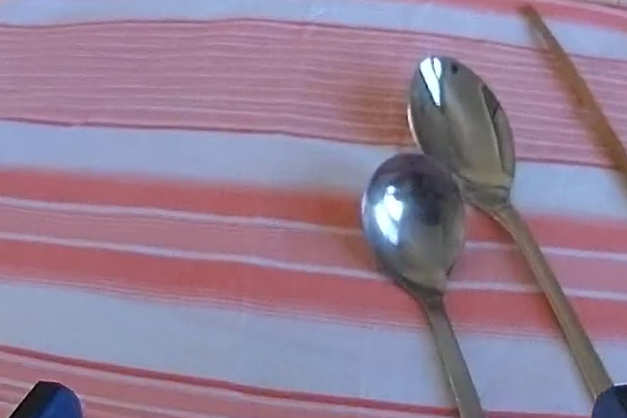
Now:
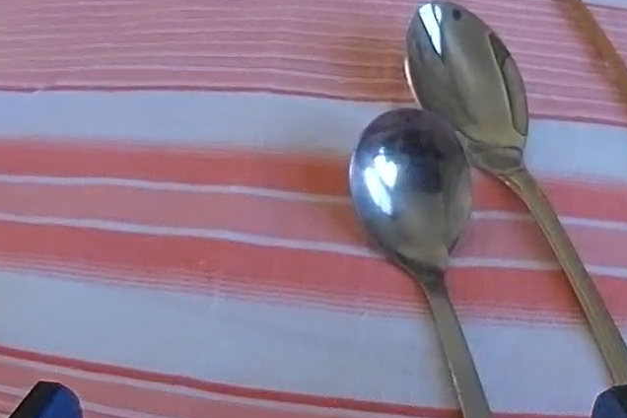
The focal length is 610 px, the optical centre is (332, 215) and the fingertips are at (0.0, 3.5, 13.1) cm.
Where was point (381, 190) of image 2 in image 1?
[388, 224]
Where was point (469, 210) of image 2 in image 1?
[464, 241]
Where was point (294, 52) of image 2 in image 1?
[307, 99]
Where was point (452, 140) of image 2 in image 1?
[449, 181]
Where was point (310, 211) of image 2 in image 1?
[324, 240]
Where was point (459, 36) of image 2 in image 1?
[456, 90]
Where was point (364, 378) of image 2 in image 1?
[374, 381]
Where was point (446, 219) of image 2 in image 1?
[443, 248]
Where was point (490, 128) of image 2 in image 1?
[482, 170]
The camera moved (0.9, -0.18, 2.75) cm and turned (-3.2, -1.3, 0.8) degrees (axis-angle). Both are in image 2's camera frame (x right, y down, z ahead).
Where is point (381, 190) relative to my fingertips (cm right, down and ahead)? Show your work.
In image 1: (388, 224)
Lens distortion: small
Without the rotation = (388, 224) rotated by (3.2, 1.3, -0.8) degrees = (402, 189)
Shift in x = 402 − 381 = 21 px
Pixels from centre = 402 − 332 = 70 px
Depth = (focal length × move right − pixels from centre × move ahead) ÷ shift = (610 × 0.9 − 70 × 2.75) ÷ 21 = (549 − 192.5) ÷ 21 = 356.5 ÷ 21 = 17.0 cm
Right of the camera = (x − centre x) × depth ÷ focal length = (381 − 332) × 17.0 ÷ 610 = 1.4 cm
Down from the camera = (y − centre y) × depth ÷ focal length = (190 − 215) × 17.0 ÷ 610 = -0.7 cm
From the fingertips = (right, down, depth) − fingertips = (1.4, -0.7, 17.0) − (0.0, 3.5, 13.1) = (1.4, -4.2, 3.9) cm
Would closing now pinch that exact spot? no
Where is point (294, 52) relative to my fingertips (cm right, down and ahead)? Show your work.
In image 1: (307, 99)
Lens distortion: small
Without the rotation = (307, 99) rotated by (3.2, 1.3, -0.8) degrees = (319, 64)
Shift in x = 319 − 294 = 25 px
Pixels from centre = 319 − 332 = -13 px
Depth = (focal length × move right − pixels from centre × move ahead) ÷ shift = (610 × 0.9 − (-13) × 2.75) ÷ 25 = (549 − (-35.75)) ÷ 25 = 584.75 ÷ 25 = 23.4 cm
Right of the camera ≈ -1.5 cm
Down from the camera ≈ -6.4 cm
From the fingertips = (right, down, depth) − fingertips = (-1.5, -6.4, 23.4) − (0.0, 3.5, 13.1) = (-1.5, -9.9, 10.3) cm
Would closing now pinch that exact spot? no
